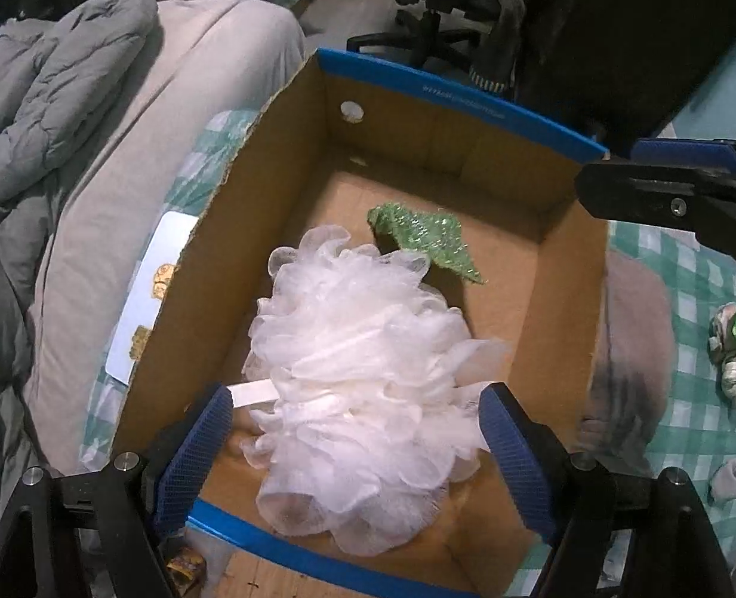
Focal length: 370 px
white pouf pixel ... (356, 362)
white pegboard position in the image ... Not in this picture.
